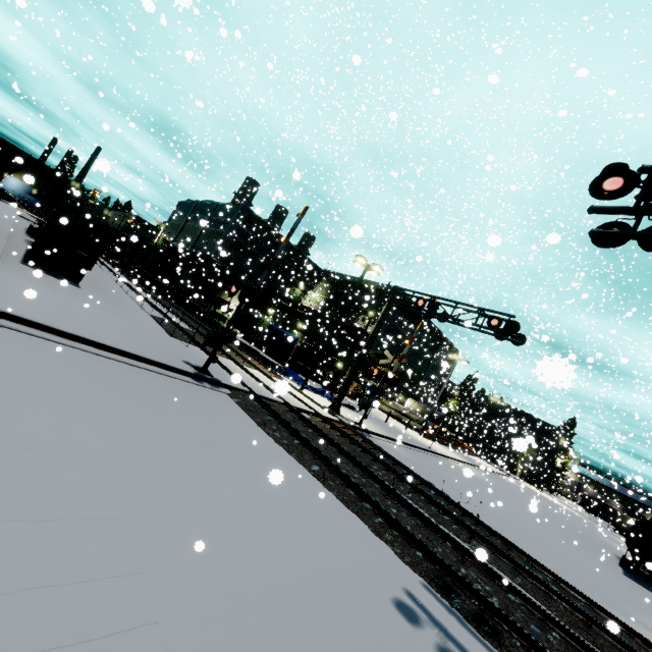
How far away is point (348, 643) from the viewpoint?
13.3ft

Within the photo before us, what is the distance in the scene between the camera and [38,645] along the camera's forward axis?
2.50 metres

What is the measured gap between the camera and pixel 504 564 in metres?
9.73

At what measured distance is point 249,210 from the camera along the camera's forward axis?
139 ft

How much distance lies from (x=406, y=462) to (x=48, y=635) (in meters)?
18.0

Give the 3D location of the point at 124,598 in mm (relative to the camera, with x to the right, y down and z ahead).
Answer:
(-1953, 2645, 3164)

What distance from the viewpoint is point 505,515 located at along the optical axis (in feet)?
59.6

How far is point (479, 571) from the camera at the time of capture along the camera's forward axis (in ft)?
27.2

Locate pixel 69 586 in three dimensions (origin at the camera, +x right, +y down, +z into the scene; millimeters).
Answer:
(-2375, 2412, 3021)

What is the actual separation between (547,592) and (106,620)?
11.2 meters

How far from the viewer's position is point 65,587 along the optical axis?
2994mm

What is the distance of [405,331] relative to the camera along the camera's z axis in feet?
149

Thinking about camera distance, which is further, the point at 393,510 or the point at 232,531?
the point at 393,510

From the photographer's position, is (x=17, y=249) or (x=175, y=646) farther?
(x=17, y=249)

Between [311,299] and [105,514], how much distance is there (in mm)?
47820

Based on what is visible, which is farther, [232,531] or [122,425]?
[122,425]

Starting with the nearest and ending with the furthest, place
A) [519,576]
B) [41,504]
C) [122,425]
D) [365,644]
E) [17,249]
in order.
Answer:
1. [41,504]
2. [365,644]
3. [122,425]
4. [519,576]
5. [17,249]

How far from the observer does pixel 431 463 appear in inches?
904

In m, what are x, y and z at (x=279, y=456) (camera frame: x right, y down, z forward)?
(-1.27, 3.59, 8.94)

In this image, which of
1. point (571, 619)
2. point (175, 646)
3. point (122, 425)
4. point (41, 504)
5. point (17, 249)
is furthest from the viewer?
point (17, 249)

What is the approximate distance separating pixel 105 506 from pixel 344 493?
5.98 metres

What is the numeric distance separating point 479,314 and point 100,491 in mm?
16594

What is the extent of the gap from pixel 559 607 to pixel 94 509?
11.5 metres
